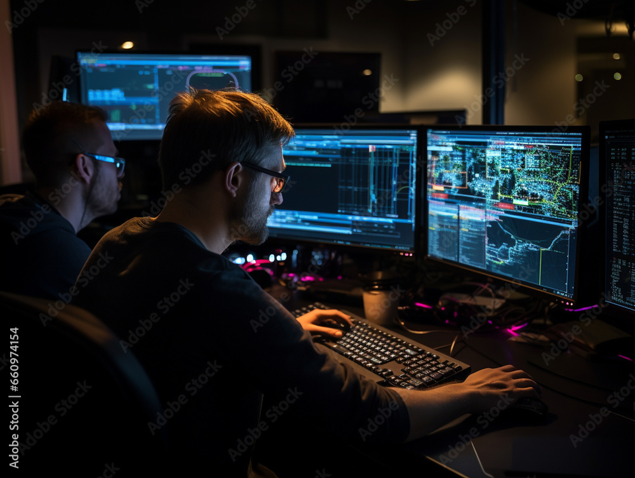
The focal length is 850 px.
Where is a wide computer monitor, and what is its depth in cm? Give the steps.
Pixel: (508, 203)
Endpoints: (441, 127), (578, 285)
Size in the image = √((578 - 441)² + (285 - 127)²) = 209 px
Actual size ≈ 44.4 cm
Depth = focal length · actual size / size in the image = 850 · 44.4 / 209 = 180.6 cm
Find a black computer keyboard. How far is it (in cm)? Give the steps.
Pixel: (390, 355)
Endpoints: (292, 312), (463, 377)
Size in the image = √((463 - 292)² + (377 - 312)²) = 183 px
Actual size ≈ 36.0 cm
Depth = focal length · actual size / size in the image = 850 · 36.0 / 183 = 167.2 cm
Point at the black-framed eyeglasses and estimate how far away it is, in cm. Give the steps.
Pixel: (106, 159)
Endpoints: (73, 141), (123, 167)
Size in the image = √((123 - 73)² + (167 - 141)²) = 56 px
Actual size ≈ 14.4 cm
Depth = focal length · actual size / size in the image = 850 · 14.4 / 56 = 218.6 cm
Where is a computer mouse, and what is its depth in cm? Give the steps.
Pixel: (529, 406)
Endpoints: (507, 407), (548, 407)
Size in the image = 548 - 507 = 41 px
Actual size ≈ 7.2 cm
Depth = focal length · actual size / size in the image = 850 · 7.2 / 41 = 149.3 cm
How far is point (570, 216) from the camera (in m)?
1.664
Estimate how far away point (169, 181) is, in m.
1.536
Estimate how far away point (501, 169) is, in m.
1.797
